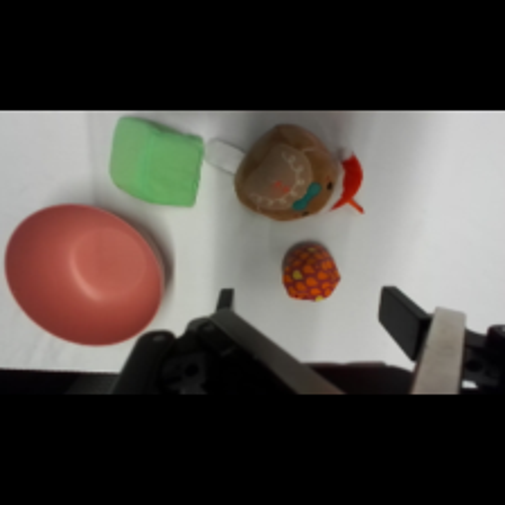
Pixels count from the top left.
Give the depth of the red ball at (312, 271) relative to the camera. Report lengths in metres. 0.316m
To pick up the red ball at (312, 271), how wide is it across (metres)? 0.064m
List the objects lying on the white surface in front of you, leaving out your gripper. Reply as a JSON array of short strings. ["bowl", "spatula", "plush toy", "small round object"]
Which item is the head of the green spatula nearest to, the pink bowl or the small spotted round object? The head of the green spatula is nearest to the pink bowl.
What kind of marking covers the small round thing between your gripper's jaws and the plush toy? orange and yellow spots
